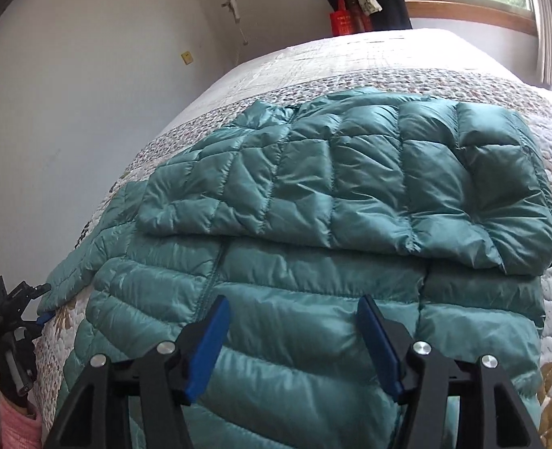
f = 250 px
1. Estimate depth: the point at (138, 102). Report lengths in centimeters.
~108.3 cm
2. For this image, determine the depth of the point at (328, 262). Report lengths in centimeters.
~14.1 cm
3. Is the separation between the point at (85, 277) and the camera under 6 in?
nope
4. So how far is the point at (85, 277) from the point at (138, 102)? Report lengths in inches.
~47.0 in
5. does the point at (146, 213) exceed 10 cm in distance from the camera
yep
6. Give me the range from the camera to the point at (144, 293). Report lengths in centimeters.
~18.9 cm
